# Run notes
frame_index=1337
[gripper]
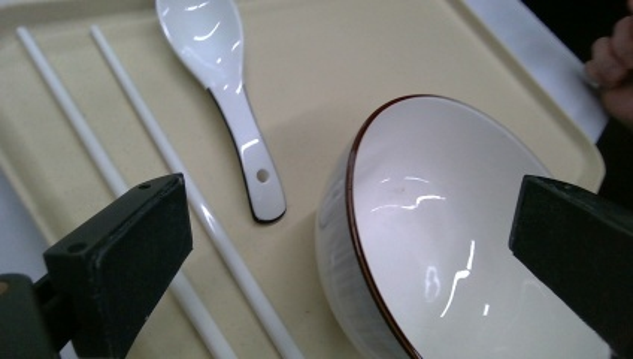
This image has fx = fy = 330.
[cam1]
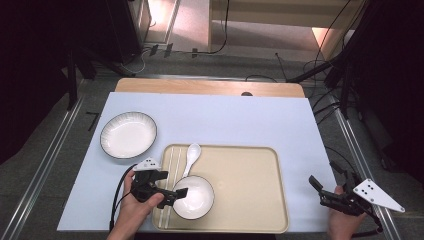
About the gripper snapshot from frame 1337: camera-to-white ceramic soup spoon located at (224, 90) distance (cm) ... 15.9
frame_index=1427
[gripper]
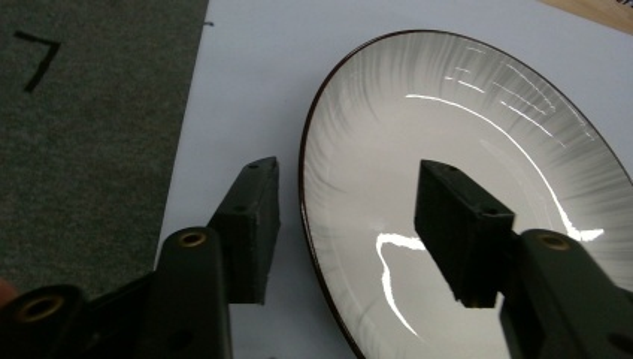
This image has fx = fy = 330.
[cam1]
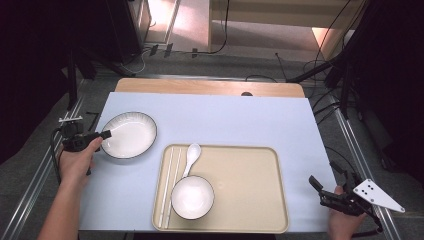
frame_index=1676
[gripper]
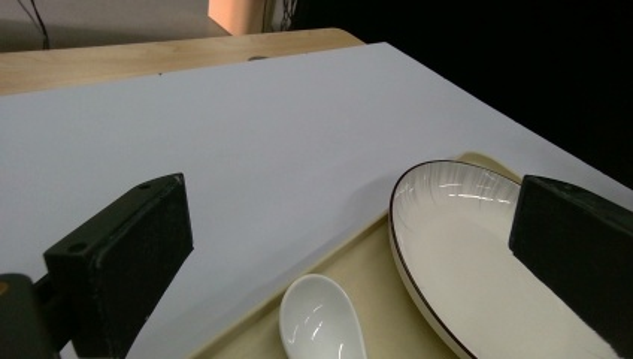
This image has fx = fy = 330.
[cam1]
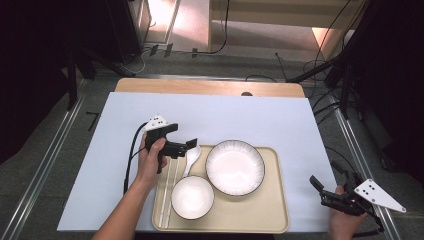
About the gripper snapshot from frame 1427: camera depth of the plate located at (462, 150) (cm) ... 18.0
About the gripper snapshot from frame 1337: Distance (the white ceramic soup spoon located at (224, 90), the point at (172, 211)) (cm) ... 9.6
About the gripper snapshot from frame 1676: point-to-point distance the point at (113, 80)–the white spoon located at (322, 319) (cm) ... 29.7
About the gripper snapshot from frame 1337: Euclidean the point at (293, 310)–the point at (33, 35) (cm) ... 16.5
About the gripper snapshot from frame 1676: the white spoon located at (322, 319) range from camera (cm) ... 16.2
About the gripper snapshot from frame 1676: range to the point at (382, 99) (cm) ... 40.0
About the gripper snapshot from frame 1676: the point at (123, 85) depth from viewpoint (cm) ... 27.9
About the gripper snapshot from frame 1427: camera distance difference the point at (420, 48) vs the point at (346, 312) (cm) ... 5.7
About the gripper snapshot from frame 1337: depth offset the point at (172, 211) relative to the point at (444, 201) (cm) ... -8.6
